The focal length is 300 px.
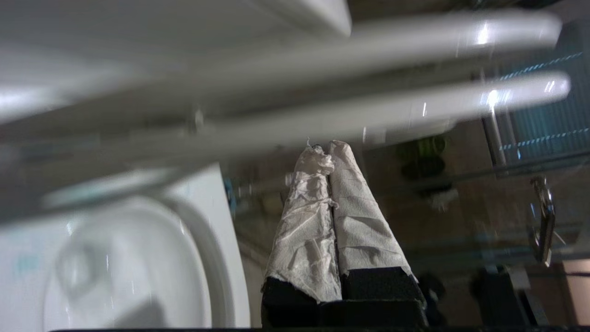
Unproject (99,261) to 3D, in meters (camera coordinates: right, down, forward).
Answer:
(-0.360, 0.162, 0.538)

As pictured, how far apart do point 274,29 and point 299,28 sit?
0.04 metres

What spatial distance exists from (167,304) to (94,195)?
0.949ft

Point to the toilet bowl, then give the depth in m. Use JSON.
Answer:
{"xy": [138, 258], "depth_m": 0.567}

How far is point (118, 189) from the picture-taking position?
0.43 metres

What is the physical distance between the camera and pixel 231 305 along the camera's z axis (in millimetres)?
567

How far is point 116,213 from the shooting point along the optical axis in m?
0.50

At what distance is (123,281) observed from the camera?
555 mm

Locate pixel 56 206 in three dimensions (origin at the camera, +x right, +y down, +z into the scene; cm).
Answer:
(-29.4, 4.1, 35.8)

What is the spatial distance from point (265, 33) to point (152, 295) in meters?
0.52

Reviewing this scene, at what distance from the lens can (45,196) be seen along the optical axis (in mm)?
350

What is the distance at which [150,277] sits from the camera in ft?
1.89

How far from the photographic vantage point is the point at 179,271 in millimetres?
589

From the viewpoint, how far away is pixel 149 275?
0.58 meters
